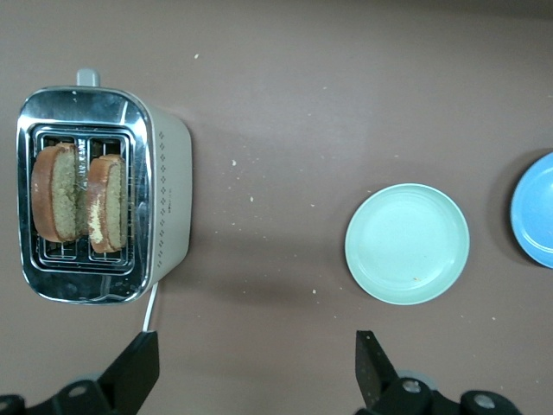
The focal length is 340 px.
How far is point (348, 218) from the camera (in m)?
0.55
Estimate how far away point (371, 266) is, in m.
0.55
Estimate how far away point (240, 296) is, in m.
0.57
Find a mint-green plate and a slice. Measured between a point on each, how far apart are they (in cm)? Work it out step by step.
Mint-green plate: at (408, 239), depth ≈ 54.6 cm
Slice: at (106, 192), depth ≈ 33.0 cm
Offset across the image ≈ 38.7 cm
Depth offset = 54.6 − 33.0 = 21.6 cm
Straight-line distance = √(offset across the image² + depth offset²) = √(38.7² + 21.6²) = 44.3 cm
